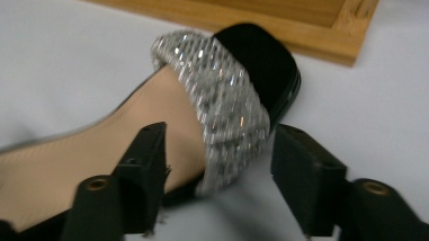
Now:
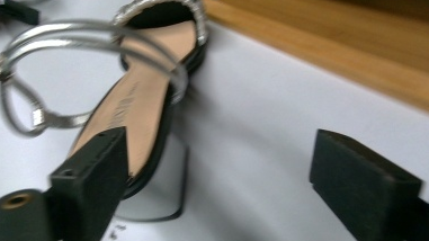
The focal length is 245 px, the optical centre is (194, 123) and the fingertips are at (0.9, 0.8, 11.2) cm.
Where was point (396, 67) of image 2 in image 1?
[269, 18]
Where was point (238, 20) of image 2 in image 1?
out of view
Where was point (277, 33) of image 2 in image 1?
[164, 5]
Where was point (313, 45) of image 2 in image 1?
[198, 11]
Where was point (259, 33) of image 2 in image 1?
[148, 8]
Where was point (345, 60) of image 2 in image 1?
[227, 19]
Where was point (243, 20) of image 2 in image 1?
out of view
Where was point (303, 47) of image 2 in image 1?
[189, 14]
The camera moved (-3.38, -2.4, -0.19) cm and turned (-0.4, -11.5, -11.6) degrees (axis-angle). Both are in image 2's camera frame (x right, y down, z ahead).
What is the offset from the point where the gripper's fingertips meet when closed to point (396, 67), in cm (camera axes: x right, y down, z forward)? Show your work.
Same point in image 1: (269, 18)
Lens distortion: small
Corrected for the turn = (269, 18) rotated by (0.4, 11.5, 11.6) degrees = (350, 30)
Shift in x = 350 - 396 = -46 px
Pixels from centre = 350 - 194 = 156 px
Depth = (focal length * move right - pixels from centre * move ahead) / shift = (245 * (-3.38) - 156 * (-0.19)) / (-46) = (-828.1 - (-29.64)) / (-46) = -798.46 / (-46) = 17.4 cm
Right of the camera = (x - centre x) * depth / focal length = (396 - 194) * 17.4 / 245 = 14.3 cm
Down from the camera = (y - centre y) * depth / focal length = (67 - 123) * 17.4 / 245 = -4.0 cm
Offset = (right, down, depth) - fingertips = (14.3, -4.0, 17.4) - (0.9, 0.8, 11.2) = (13.4, -4.8, 6.2) cm
Between the fingers? no
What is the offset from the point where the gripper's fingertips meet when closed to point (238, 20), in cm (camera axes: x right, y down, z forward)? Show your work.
Same point in image 1: out of view, so can't triangulate
Depth by eye ~ 23.1 cm
Right of the camera = (x - centre x) * depth / focal length = (238 - 194) * 23.1 / 245 = 4.1 cm
Down from the camera = (y - centre y) * depth / focal length = (20 - 123) * 23.1 / 245 = -9.7 cm
Offset = (right, down, depth) - fingertips = (4.1, -9.7, 23.1) - (0.9, 0.8, 11.2) = (3.2, -10.5, 11.9) cm
Between the fingers? no
